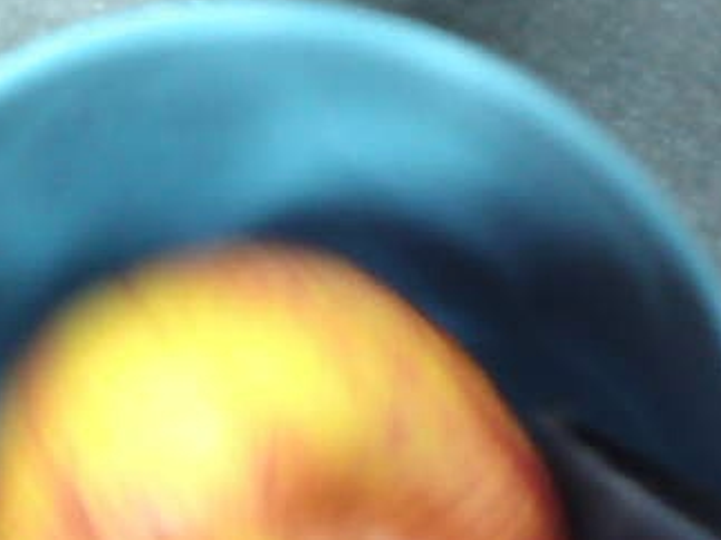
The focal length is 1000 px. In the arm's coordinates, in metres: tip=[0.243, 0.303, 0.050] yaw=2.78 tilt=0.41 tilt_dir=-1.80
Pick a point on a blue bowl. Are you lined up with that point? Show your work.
Blue bowl: pixel (139, 132)
Where the gripper would land: (213, 441)
Gap right in the image ≈ -0.011 m
Gap up in the image ≈ 0.042 m
Image right, in the arm's axes = (cos(yaw), sin(yaw)) = (cos(2.78), sin(2.78)) = (-0.935, 0.354)
Image up, in the arm's axes = (-sin(yaw), cos(yaw)) = (-0.354, -0.935)
Move = gap right × image right + gap up × image up = -0.011 × (-0.935, 0.354) + 0.042 × (-0.354, -0.935) = (-0.005, -0.043) m
Goal = tip + move = (0.243, 0.303) + (-0.005, -0.043) = (0.238, 0.260) m
Distance to move = √((-0.005)² + (-0.043)²) = 0.043 m
Lined up (within 0.02 m)? 0.043 ≥ 0.02, so no
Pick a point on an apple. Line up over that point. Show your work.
Apple: pixel (248, 485)
Where the gripper would land: (213, 441)
Gap right in the image ≈ 0.004 m
Gap up in the image ≈ 0.000 m
Image right, in the arm's axes = (cos(yaw), sin(yaw)) = (cos(2.78), sin(2.78)) = (-0.935, 0.354)
Image up, in the arm's axes = (-sin(yaw), cos(yaw)) = (-0.354, -0.935)
Move = gap right × image right + gap up × image up = 0.004 × (-0.935, 0.354) + 0.000 × (-0.354, -0.935) = (-0.004, 0.001) m
Goal = tip + move = (0.243, 0.303) + (-0.004, 0.001) = (0.239, 0.304) m
Distance to move = √((-0.004)² + 0.001²) = 0.004 m
Already lined up (within 0.02 m)? 0.004 < 0.02, so yes
